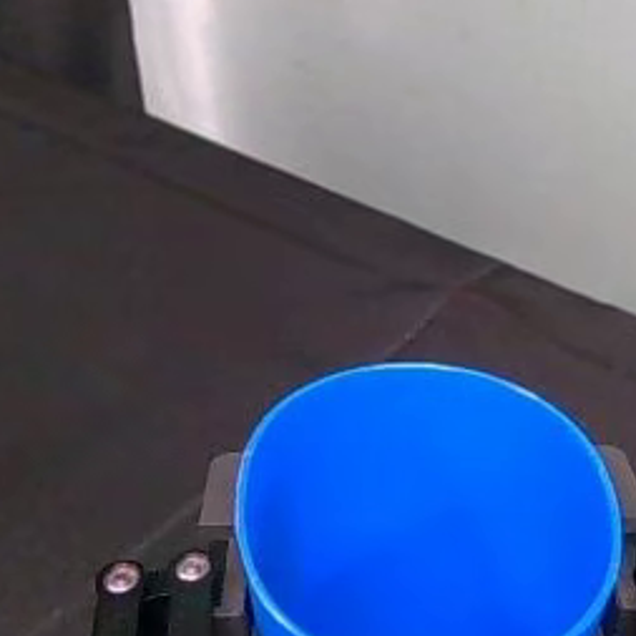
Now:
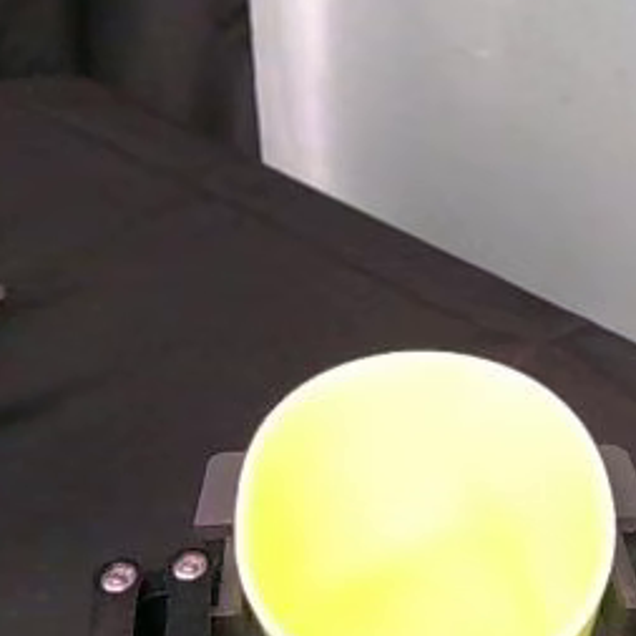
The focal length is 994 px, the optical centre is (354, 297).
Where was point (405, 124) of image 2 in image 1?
[297, 69]
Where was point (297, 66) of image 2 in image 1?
[178, 12]
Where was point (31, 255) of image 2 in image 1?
out of view
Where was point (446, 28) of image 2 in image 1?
out of view
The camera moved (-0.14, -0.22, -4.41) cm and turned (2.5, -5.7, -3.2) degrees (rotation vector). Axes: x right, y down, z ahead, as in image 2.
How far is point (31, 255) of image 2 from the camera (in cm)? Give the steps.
Same point in image 1: out of view, so can't triangulate
Estimated depth ≈ 60.7 cm
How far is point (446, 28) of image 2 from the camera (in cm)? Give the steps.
Same point in image 1: out of view, so can't triangulate
Estimated depth ≈ 89.9 cm
